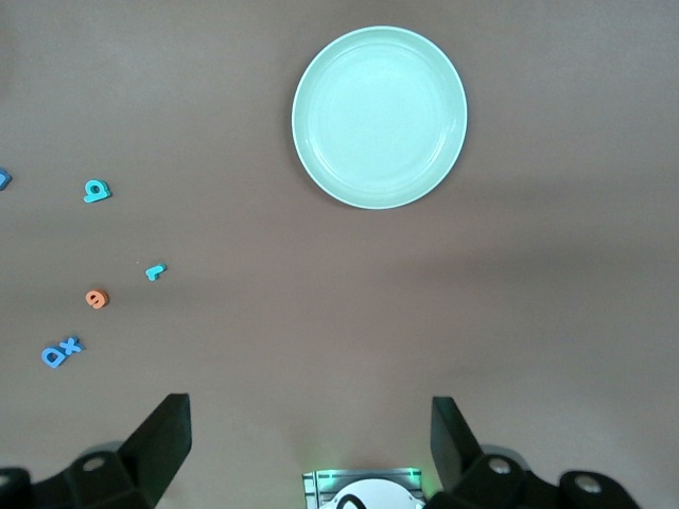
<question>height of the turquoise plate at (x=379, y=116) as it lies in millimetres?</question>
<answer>About 20 mm</answer>
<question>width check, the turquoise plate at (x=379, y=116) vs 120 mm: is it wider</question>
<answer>Yep</answer>
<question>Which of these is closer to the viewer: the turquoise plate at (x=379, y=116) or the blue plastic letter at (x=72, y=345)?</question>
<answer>The turquoise plate</answer>
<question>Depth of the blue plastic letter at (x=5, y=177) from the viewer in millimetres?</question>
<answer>About 506 mm</answer>
